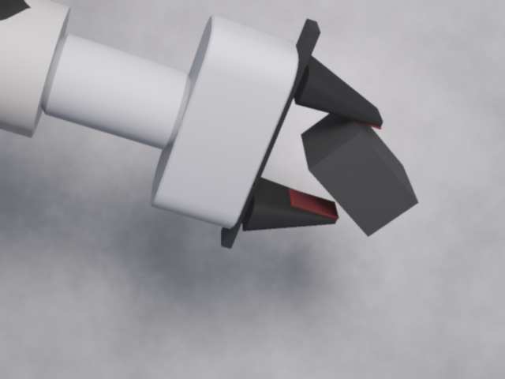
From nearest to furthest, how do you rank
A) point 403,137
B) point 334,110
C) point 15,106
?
point 15,106
point 334,110
point 403,137

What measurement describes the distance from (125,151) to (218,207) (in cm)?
29.1

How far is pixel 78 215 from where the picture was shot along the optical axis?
0.719m

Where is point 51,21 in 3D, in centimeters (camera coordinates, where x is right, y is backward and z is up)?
(-9.3, -40.6, 7.7)

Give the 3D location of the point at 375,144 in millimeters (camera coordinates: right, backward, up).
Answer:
(63, -452, 23)

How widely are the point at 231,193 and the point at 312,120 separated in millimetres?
292

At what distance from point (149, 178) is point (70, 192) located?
0.065m

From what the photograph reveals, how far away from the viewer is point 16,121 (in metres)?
0.413

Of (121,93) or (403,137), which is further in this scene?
(403,137)

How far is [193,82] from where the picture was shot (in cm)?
42.4

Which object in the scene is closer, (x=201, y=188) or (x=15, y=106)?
(x=15, y=106)

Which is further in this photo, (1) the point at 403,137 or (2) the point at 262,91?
(1) the point at 403,137

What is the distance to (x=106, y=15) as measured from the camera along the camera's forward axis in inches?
28.72

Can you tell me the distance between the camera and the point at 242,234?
718 mm

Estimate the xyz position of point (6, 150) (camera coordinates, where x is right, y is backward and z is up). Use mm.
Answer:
(-202, -722, 32)

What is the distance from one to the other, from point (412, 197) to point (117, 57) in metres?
0.164

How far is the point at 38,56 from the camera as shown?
39.9 centimetres

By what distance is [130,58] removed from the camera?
428mm

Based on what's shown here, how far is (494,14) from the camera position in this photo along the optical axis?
0.730 m

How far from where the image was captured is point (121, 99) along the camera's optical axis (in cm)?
42.0

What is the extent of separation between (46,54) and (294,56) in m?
0.116

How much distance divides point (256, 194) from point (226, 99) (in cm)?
6.5

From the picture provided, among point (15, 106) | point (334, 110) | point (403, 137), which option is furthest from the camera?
point (403, 137)
